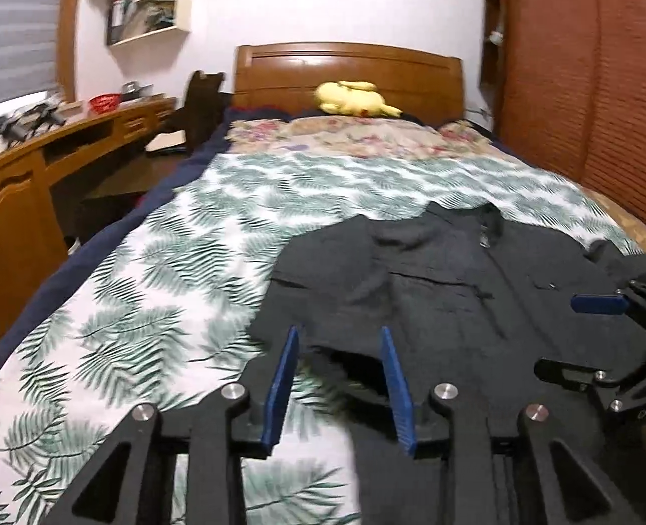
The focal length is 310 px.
Prompt: The yellow plush toy at (355, 98) or the bed at (110, 301): which one is farther away from the camera?
Response: The yellow plush toy is deeper.

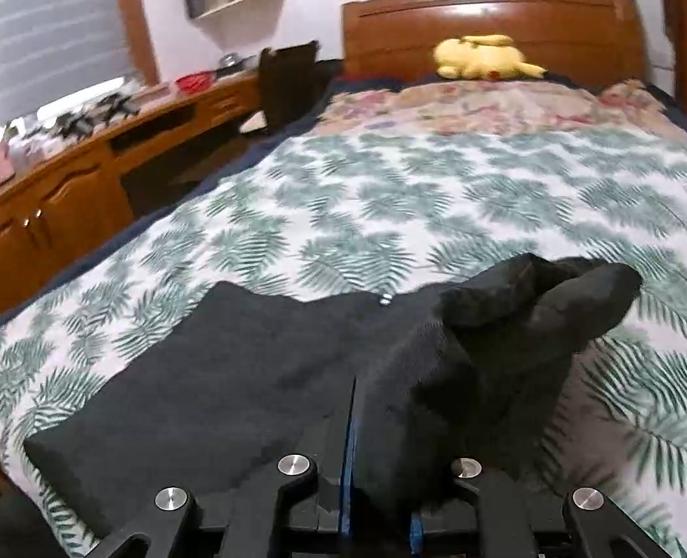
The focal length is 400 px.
Prompt: The point at (217, 242) or the garment at (256, 374): which one is farther away from the camera?
Response: The point at (217, 242) is deeper.

